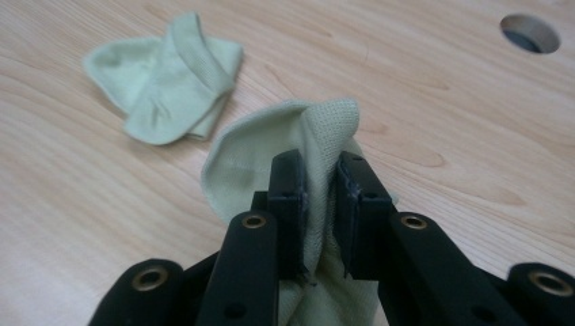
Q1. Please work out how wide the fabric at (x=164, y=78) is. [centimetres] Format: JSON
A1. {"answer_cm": 8.7}

